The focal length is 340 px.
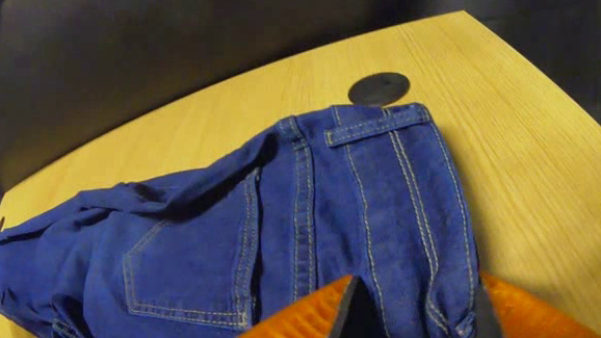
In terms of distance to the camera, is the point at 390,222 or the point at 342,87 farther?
the point at 342,87

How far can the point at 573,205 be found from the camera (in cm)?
13.9

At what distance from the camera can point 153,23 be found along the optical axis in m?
0.362

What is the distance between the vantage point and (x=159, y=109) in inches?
17.52

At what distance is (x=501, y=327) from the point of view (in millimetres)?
79

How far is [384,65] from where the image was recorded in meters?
0.315

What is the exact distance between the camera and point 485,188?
176mm

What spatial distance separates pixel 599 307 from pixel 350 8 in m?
0.427

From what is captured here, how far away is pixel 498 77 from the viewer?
23.9cm

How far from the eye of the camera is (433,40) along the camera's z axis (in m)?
0.321

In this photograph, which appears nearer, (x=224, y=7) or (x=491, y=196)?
(x=491, y=196)

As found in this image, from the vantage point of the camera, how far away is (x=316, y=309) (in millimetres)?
113

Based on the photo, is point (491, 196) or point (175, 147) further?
point (175, 147)

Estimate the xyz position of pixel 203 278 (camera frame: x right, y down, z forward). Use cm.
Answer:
(-6.2, 7.2, 18.4)

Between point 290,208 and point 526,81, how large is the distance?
222 mm

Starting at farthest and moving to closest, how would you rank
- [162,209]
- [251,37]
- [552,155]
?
[251,37]
[162,209]
[552,155]

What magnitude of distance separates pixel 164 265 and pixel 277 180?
0.105m

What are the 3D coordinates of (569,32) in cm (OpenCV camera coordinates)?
(40.6, -24.7, 35.7)

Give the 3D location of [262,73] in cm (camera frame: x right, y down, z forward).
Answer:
(-5.2, -12.9, 39.6)

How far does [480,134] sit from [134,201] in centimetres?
27.0

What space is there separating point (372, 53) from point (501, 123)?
18.6cm

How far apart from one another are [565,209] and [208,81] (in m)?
0.433

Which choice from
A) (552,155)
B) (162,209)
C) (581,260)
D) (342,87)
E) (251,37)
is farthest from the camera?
(251,37)
